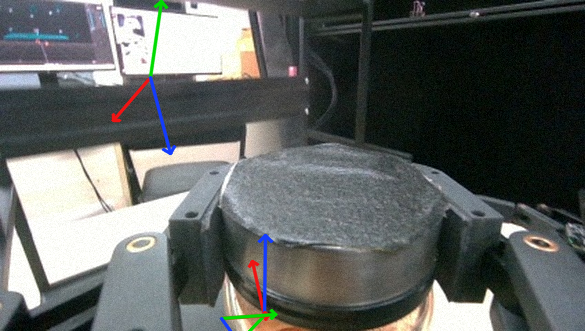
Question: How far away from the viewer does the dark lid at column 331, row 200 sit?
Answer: 0.08 m

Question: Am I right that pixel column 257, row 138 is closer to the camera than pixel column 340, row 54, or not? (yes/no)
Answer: No

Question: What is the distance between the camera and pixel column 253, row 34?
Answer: 1.96 m

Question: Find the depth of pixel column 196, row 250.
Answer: 0.07 m

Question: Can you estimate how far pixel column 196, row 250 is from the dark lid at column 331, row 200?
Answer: 0.04 m

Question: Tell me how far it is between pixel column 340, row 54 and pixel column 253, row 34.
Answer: 0.69 m

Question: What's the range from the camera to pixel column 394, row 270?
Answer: 0.06 m

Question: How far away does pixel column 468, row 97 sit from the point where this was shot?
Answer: 1.15 m

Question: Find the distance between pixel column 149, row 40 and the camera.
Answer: 1.69 m

